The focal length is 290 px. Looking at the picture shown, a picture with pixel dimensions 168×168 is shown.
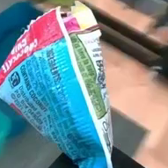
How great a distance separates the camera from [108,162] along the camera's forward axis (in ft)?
0.253

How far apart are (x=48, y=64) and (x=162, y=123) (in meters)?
0.530

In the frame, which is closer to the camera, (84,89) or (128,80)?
(84,89)

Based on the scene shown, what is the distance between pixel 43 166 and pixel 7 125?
0.098m

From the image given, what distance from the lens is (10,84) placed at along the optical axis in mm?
85

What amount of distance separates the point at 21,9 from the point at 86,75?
1.854 ft

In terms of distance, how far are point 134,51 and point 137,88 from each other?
0.104 metres

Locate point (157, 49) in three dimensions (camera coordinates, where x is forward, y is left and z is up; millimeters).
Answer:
(700, -170, 79)

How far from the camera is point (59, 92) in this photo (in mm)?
77

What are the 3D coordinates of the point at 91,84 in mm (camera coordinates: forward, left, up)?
(76, -2, 0)

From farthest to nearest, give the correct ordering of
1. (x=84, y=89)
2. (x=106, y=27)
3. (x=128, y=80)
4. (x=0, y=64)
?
1. (x=106, y=27)
2. (x=128, y=80)
3. (x=0, y=64)
4. (x=84, y=89)

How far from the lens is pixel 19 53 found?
0.269ft

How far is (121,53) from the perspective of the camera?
0.685 metres

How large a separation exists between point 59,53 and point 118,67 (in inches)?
22.86

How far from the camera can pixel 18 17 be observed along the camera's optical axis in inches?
24.17

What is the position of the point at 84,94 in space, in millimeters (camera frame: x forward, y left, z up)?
(75, 0, -3)

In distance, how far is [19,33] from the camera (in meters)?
0.639

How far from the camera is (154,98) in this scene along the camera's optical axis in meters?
0.615

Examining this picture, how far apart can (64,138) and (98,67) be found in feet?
0.073

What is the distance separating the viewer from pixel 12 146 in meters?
0.457

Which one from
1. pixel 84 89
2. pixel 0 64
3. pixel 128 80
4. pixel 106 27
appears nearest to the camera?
pixel 84 89

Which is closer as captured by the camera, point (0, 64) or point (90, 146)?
point (90, 146)

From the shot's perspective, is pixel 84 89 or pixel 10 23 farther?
pixel 10 23
